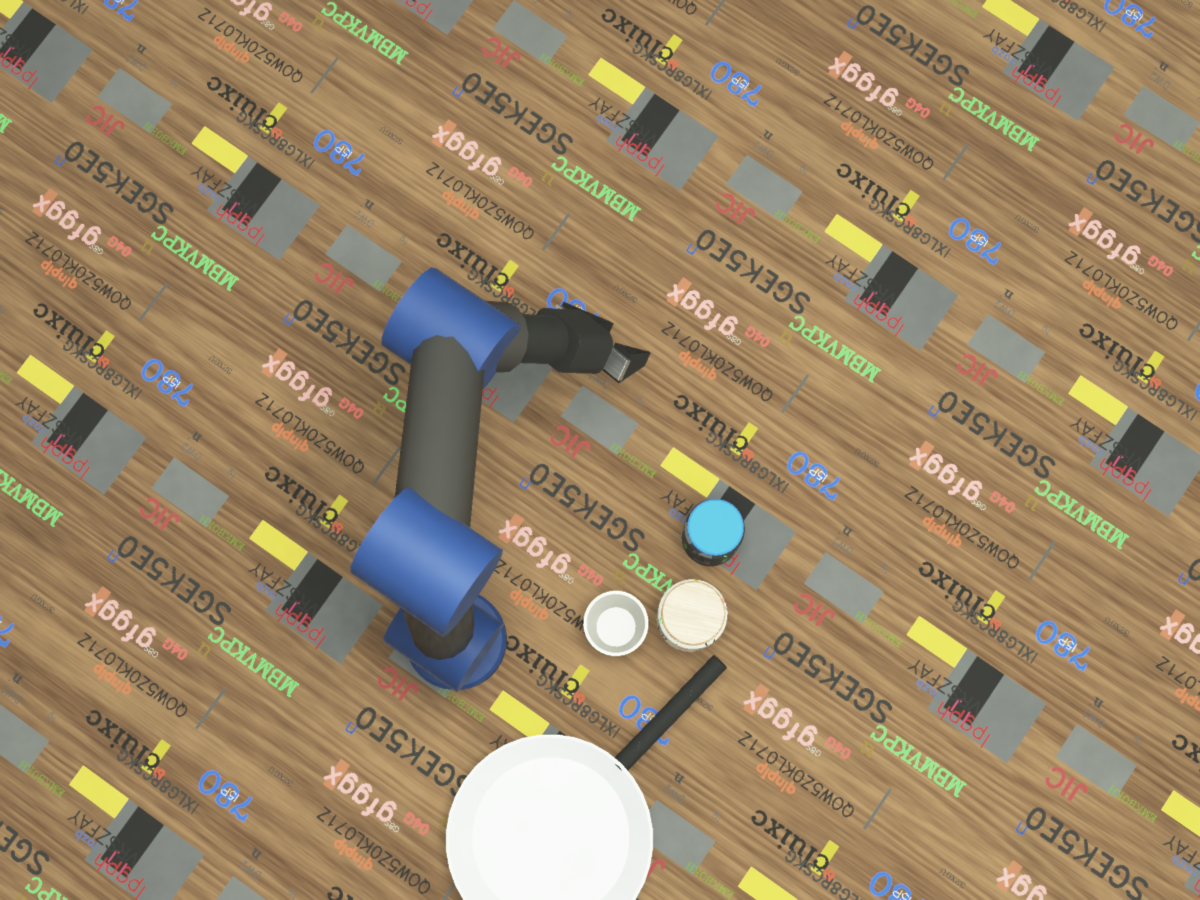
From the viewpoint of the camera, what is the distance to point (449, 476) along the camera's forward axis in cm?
155.6

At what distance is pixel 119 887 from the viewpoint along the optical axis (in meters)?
2.082

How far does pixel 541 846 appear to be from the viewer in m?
2.081

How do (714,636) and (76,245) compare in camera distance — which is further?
(76,245)

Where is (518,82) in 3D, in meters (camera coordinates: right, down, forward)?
(-0.103, -0.466, 2.233)

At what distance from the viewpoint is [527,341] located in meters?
1.720

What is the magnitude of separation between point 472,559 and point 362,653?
66.4cm

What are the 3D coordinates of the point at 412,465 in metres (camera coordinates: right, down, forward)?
(-0.167, 0.014, 1.565)

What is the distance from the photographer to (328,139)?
2224 millimetres

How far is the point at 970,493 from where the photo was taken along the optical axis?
2.145 metres

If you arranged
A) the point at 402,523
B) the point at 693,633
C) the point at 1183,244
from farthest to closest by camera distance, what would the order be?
the point at 1183,244
the point at 693,633
the point at 402,523

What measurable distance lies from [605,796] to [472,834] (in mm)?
163

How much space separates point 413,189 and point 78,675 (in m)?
0.722

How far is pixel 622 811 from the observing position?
2086 mm

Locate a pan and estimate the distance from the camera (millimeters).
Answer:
(560, 815), 2086 millimeters

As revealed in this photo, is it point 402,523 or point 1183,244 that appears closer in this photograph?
point 402,523

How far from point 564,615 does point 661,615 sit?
0.515 feet

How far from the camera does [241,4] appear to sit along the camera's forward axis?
2.253 metres
